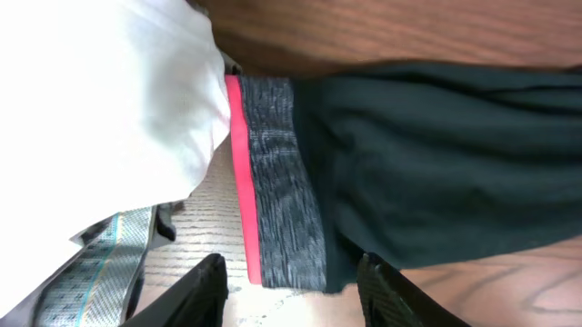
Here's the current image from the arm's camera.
How far does the arm still need to advance before the fingertips are even with the white garment located at column 115, row 112?
A) 11cm
B) 5cm
Answer: B)
How far does the arm still need to advance before the fingertips are even with the cloth located at column 416, row 168?
A) 38cm
B) 18cm
Answer: B)
Sideways distance, fingertips to the cloth located at column 416, row 168?
A) left 12cm
B) right 12cm
Answer: B)
My hand camera: how far up or down to the white garment located at column 115, row 112 from my aim?
A) down 4cm
B) up 4cm
Answer: B)
Gripper needs to go left or right to reach the white garment located at column 115, row 112?
A) right
B) left
Answer: B)
